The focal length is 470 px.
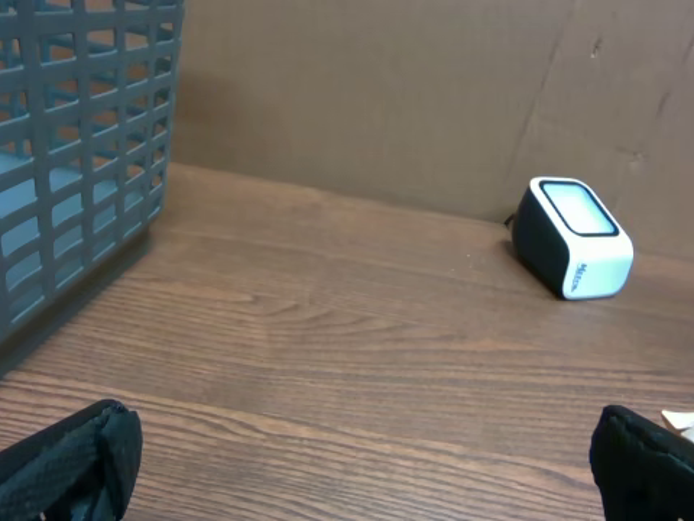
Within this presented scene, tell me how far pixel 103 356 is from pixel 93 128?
14.9 cm

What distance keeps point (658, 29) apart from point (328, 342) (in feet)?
1.608

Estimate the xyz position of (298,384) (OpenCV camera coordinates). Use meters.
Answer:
(-0.033, 0.086, 0.326)

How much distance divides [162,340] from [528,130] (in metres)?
0.472

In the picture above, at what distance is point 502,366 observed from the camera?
377 millimetres

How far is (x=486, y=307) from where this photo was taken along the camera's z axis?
44.5 cm

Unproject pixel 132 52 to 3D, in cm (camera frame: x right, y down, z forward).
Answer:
(-13.4, -13.0, 29.5)

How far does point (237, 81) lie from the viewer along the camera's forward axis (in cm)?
58.0

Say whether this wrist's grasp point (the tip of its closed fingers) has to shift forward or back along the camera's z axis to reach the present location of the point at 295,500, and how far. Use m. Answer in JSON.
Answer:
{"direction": "forward", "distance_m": 0.159}

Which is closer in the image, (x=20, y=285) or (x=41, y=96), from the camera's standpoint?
(x=41, y=96)

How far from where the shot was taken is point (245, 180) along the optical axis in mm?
606

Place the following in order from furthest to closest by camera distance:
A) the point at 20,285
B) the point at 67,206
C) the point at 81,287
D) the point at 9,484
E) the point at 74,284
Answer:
the point at 81,287 > the point at 74,284 > the point at 67,206 > the point at 20,285 > the point at 9,484

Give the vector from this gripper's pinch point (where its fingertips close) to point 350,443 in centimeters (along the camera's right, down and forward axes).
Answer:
(0.1, 8.0, 19.6)

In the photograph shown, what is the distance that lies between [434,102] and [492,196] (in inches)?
5.69

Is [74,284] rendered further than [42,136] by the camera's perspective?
Yes

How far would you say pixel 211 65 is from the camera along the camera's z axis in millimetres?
575

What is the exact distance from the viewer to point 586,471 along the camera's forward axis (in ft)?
0.989

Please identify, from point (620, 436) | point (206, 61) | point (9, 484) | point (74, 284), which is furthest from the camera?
point (206, 61)

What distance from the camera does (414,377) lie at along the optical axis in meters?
0.350

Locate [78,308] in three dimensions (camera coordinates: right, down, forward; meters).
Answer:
(-0.199, 0.036, 0.351)

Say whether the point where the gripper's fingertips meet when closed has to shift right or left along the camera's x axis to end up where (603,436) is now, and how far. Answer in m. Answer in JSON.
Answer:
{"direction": "right", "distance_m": 0.050}

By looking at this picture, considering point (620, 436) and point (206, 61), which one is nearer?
point (620, 436)

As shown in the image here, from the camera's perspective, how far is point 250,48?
560 mm

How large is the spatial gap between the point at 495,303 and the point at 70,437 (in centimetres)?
42.3

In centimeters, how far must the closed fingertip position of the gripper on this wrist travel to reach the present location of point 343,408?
22.8

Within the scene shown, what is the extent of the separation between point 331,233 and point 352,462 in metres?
0.285

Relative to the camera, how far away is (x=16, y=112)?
23.2 cm
